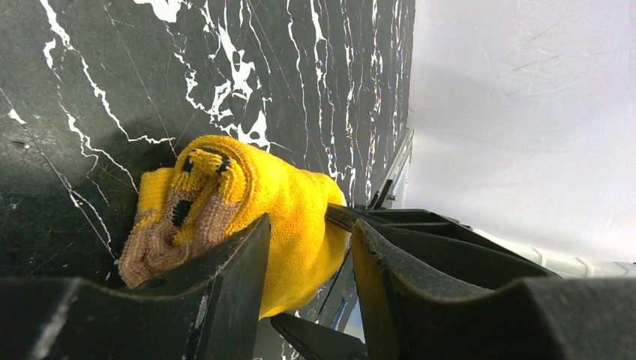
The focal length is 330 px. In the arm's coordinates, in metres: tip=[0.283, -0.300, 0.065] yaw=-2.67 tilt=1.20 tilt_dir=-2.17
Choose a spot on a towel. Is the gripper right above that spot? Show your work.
Towel: at (228, 184)
Going straight down, the gripper lands at: (294, 220)
Gap right in the image ≈ -0.033 m
Gap up in the image ≈ 0.030 m
Image right, in the arm's axes = (cos(yaw), sin(yaw)) = (cos(-2.67), sin(-2.67)) = (-0.891, -0.454)
Image up, in the arm's axes = (-sin(yaw), cos(yaw)) = (0.454, -0.891)
Move = gap right * image right + gap up * image up = -0.033 * (-0.891, -0.454) + 0.030 * (0.454, -0.891) = (0.043, -0.012) m
Goal = tip + move = (0.283, -0.300) + (0.043, -0.012) = (0.326, -0.312) m
Length of the move = sqrt(0.043^2 + (-0.012)^2) = 0.045 m
Lined up (within 0.02 m)? 0.045 >= 0.02, so no
